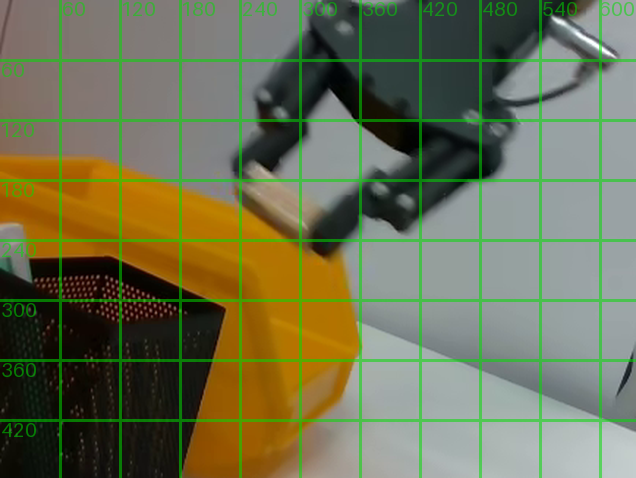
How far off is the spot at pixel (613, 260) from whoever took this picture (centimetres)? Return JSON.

{"value_cm": 84.3}

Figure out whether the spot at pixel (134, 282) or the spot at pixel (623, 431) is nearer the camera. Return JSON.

{"value": "spot at pixel (134, 282)"}

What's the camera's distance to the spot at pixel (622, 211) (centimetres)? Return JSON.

{"value_cm": 83.6}

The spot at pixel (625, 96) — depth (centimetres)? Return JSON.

{"value_cm": 82.6}

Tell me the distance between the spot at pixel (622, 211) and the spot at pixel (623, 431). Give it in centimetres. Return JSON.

{"value_cm": 20.7}

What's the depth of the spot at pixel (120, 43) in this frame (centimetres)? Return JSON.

{"value_cm": 65.8}

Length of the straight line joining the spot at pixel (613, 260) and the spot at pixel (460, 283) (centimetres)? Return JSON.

{"value_cm": 14.8}

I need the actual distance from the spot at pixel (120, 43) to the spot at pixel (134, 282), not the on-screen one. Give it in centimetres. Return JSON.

{"value_cm": 29.4}

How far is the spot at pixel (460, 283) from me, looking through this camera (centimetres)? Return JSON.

{"value_cm": 89.0}

